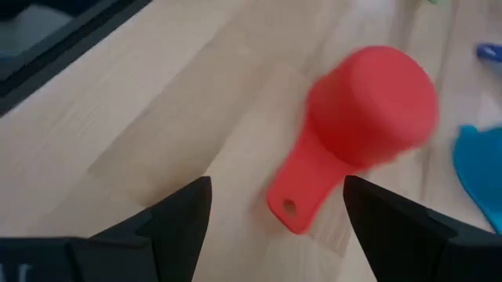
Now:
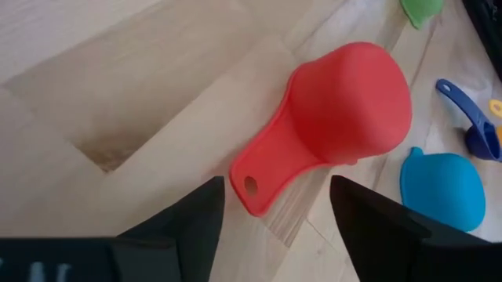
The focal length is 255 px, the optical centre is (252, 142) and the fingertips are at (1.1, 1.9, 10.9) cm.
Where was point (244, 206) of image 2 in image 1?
[287, 227]
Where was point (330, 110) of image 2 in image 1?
[350, 119]
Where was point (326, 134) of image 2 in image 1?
[352, 141]
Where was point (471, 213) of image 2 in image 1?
out of view
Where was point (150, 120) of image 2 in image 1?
[192, 167]
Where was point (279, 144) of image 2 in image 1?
[310, 161]
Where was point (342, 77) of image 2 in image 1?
[353, 86]
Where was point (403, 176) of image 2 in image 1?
[457, 159]
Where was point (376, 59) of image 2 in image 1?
[384, 59]
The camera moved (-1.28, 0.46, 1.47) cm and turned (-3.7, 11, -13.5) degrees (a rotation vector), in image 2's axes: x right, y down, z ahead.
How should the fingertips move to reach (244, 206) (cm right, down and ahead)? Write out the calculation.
Match in image 1: (287, 227)
Lens distortion: small
With the camera's turn undone = (287, 227) rotated by (3.7, -11, 13.5) degrees = (220, 209)
Shift in x = 220 - 244 = -24 px
Pixels from centre = 220 - 252 = -32 px
Depth = (focal length * move right - pixels from centre * move ahead) / shift = (255 * (-1.28) - (-32) * 1.47) / (-24) = (-326.4 - (-47.04)) / (-24) = -279.36 / (-24) = 11.6 cm
Right of the camera = (x - centre x) * depth / focal length = (244 - 252) * 11.6 / 255 = -0.4 cm
Down from the camera = (y - centre y) * depth / focal length = (206 - 142) * 11.6 / 255 = 2.9 cm
Offset = (right, down, depth) - fingertips = (-0.4, 2.9, 11.6) - (1.1, 1.9, 10.9) = (-1.5, 1.0, 0.7) cm
Is that point where the fingertips would close? maybe
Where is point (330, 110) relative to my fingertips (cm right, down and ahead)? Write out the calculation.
Match in image 1: (350, 119)
Lens distortion: small
With the camera's turn undone = (350, 119) rotated by (3.7, -11, 13.5) degrees = (302, 121)
Shift in x = 302 - 330 = -28 px
Pixels from centre = 302 - 252 = 50 px
Depth = (focal length * move right - pixels from centre * move ahead) / shift = (255 * (-1.28) - 50 * 1.47) / (-28) = (-326.4 - 73.5) / (-28) = -399.9 / (-28) = 14.3 cm
Right of the camera = (x - centre x) * depth / focal length = (330 - 252) * 14.3 / 255 = 4.4 cm
Down from the camera = (y - centre y) * depth / focal length = (110 - 142) * 14.3 / 255 = -1.8 cm
Offset = (right, down, depth) - fingertips = (4.4, -1.8, 14.3) - (1.1, 1.9, 10.9) = (3.3, -3.7, 3.4) cm
Is that point where the fingertips would close? no
